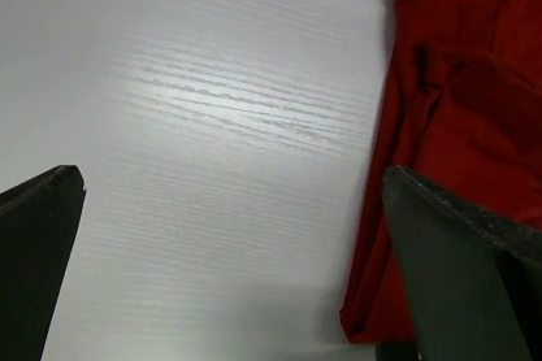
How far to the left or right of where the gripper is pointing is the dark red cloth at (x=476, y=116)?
Right: 16.7 cm.
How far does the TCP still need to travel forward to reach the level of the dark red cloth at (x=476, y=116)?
About 14.8 cm.
